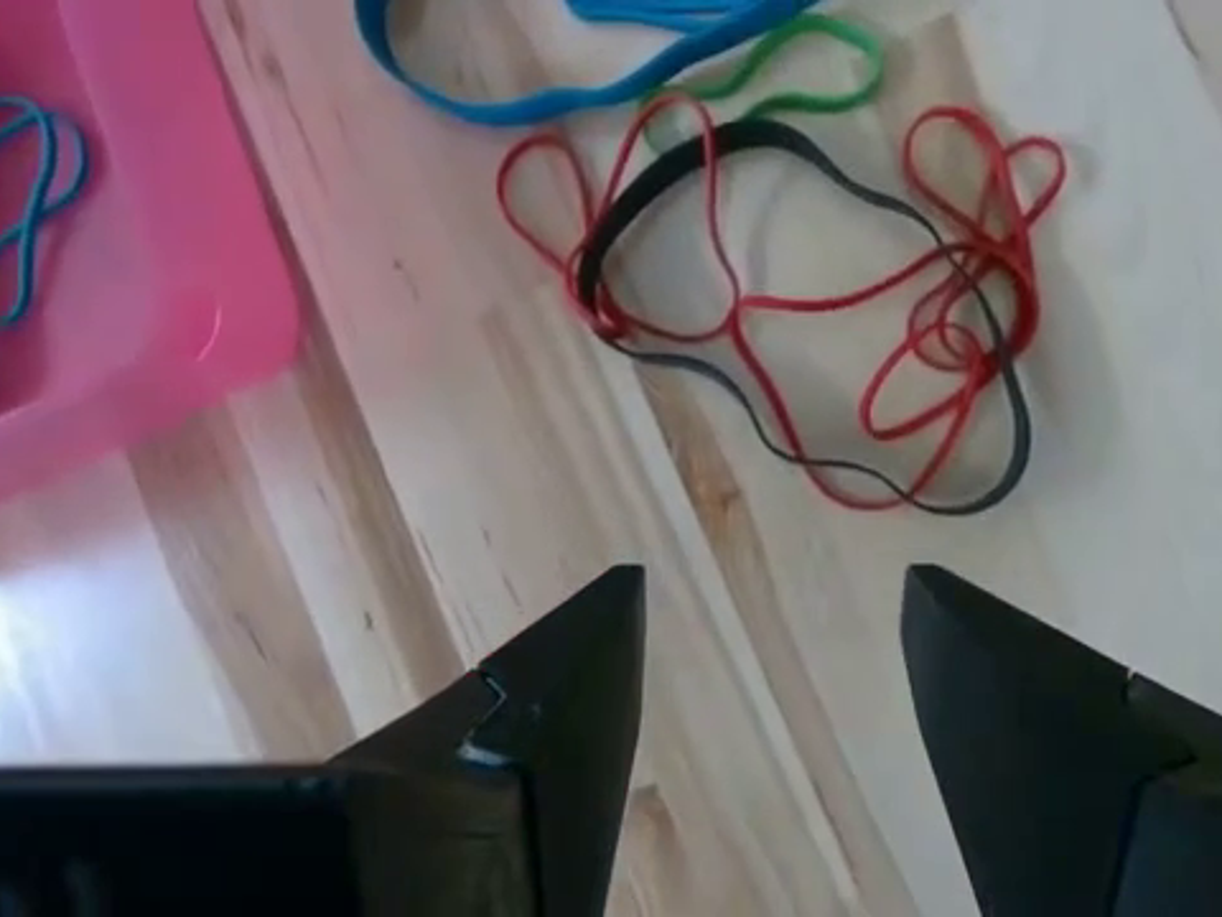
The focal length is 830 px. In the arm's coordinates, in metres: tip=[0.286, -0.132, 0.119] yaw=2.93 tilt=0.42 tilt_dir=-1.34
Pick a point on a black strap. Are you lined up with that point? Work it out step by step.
Black strap: pixel (747, 136)
Where the gripper would land: (838, 543)
Offset right in the image ≈ -0.024 m
Offset up in the image ≈ 0.117 m
Image right, in the arm's axes = (cos(yaw), sin(yaw)) = (cos(2.93), sin(2.93)) = (-0.978, 0.210)
Image up, in the arm's axes = (-sin(yaw), cos(yaw)) = (-0.210, -0.978)
Move = offset right · image right + offset up · image up = -0.024 · (-0.978, 0.210) + 0.117 · (-0.210, -0.978) = (-0.001, -0.119) m
New position = tip + move = (0.286, -0.132) + (-0.001, -0.119) = (0.285, -0.251) m
Length of the move = √((-0.001)² + (-0.119)²) = 0.119 m
Lined up (within 0.02 m)? 0.119 ≥ 0.02, so no
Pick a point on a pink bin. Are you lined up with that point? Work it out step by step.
Pink bin: pixel (136, 85)
Where the gripper would land: (838, 543)
Offset right in the image ≈ -0.200 m
Offset up in the image ≈ 0.135 m
Image right, in the arm's axes = (cos(yaw), sin(yaw)) = (cos(2.93), sin(2.93)) = (-0.978, 0.210)
Image up, in the arm's axes = (-sin(yaw), cos(yaw)) = (-0.210, -0.978)
Move = offset right · image right + offset up · image up = -0.200 · (-0.978, 0.210) + 0.135 · (-0.210, -0.978) = (0.167, -0.174) m
New position = tip + move = (0.286, -0.132) + (0.167, -0.174) = (0.453, -0.306) m
Length of the move = √(0.167² + (-0.174)²) = 0.241 m
Lined up (within 0.02 m)? 0.241 ≥ 0.02, so no
